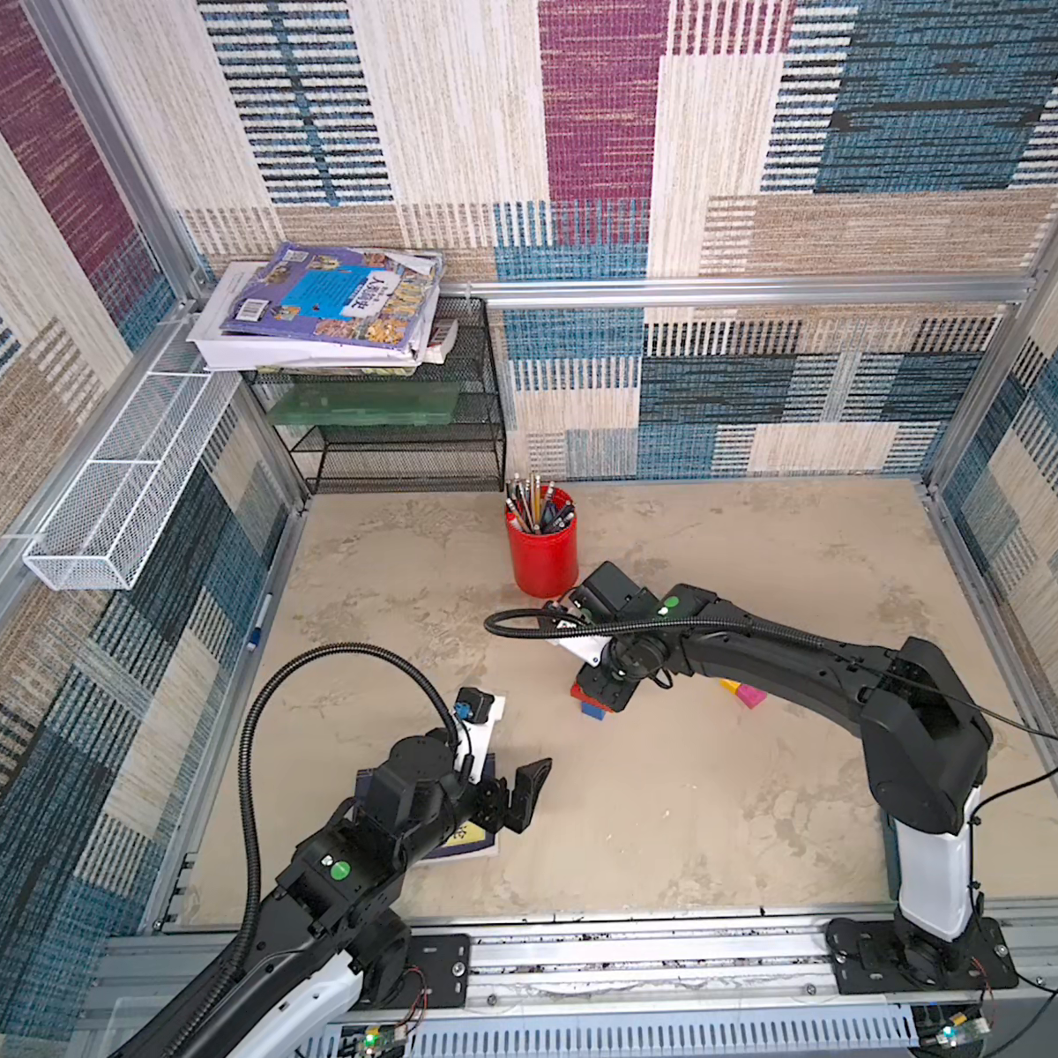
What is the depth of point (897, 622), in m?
1.044
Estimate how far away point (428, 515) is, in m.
1.201
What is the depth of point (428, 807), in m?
0.602
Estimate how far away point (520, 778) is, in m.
0.698
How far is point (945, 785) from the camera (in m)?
0.503
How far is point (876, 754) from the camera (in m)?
0.499
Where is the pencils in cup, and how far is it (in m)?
(533, 506), 1.025 m
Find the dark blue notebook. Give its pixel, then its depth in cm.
(471, 836), 82.9 cm
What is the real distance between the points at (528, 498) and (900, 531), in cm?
65.0
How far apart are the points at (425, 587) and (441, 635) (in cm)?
9.8
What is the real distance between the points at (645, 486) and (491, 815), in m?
0.712
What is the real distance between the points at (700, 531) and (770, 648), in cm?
60.0
